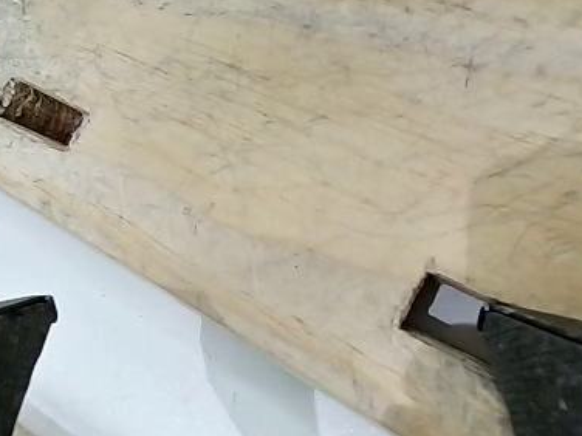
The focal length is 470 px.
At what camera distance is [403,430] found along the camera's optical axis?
0.287 ft

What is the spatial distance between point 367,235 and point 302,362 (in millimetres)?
31

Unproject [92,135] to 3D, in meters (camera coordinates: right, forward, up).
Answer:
(-0.054, 0.130, 0.022)

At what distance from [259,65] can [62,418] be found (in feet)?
0.385

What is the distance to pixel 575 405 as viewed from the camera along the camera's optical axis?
65 mm

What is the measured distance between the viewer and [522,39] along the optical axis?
4.22 inches

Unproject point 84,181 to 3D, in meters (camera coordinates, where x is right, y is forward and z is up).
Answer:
(-0.054, 0.125, 0.009)

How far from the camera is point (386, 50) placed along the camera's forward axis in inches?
4.57

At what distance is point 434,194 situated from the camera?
0.337 feet

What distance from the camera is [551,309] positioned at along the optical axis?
90 millimetres

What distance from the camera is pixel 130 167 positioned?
0.124m

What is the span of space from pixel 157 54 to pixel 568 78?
0.099 metres

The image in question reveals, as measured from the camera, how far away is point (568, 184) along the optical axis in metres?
0.096

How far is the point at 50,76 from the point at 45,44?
1.2 centimetres

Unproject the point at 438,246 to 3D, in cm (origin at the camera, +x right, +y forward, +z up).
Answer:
(3.1, 9.9, -0.6)

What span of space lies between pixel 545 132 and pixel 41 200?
12.4 cm

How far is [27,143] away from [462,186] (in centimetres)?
11.5

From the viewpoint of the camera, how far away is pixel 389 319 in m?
0.096

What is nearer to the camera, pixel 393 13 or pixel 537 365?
pixel 537 365

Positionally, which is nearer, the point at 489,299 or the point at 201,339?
the point at 489,299

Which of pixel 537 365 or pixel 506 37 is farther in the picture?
pixel 506 37
